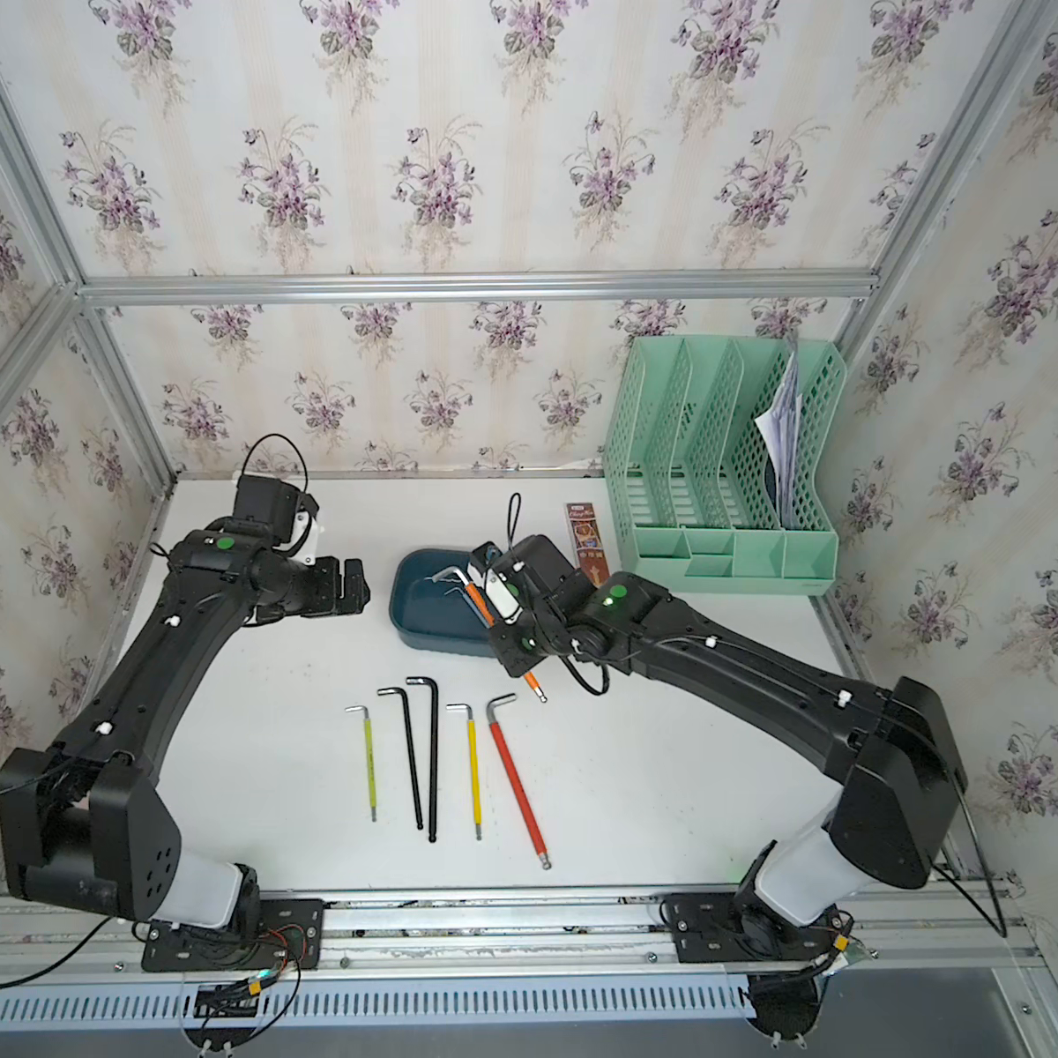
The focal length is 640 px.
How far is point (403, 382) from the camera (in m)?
1.13
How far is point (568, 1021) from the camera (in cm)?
70.5
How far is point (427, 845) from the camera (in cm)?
81.3
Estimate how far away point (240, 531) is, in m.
0.64
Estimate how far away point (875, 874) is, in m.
0.47
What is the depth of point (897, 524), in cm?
98.0
